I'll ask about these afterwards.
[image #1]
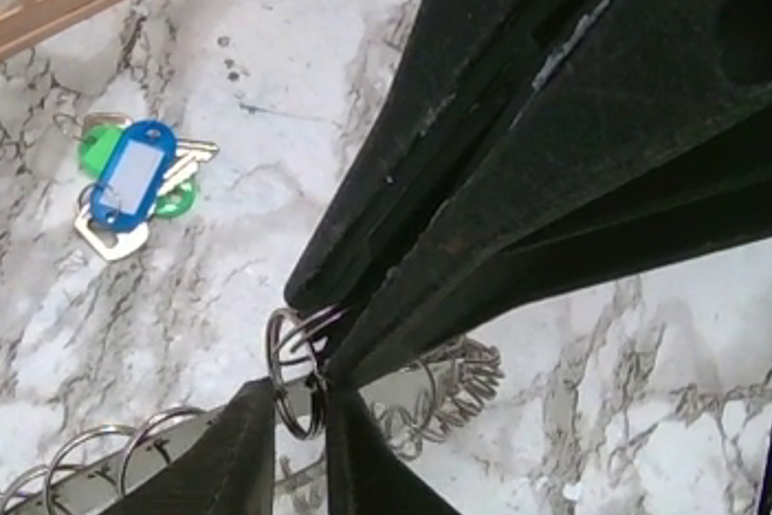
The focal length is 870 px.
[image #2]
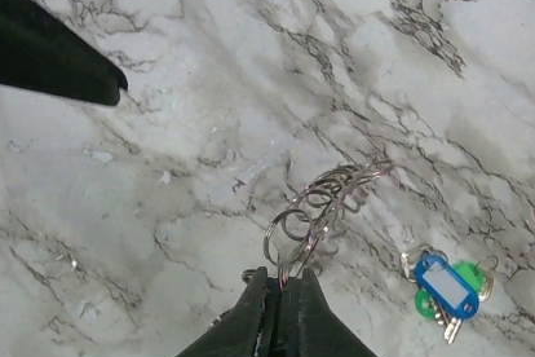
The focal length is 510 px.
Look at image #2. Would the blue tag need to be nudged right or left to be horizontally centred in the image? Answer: Left
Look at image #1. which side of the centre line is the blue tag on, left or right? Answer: Left
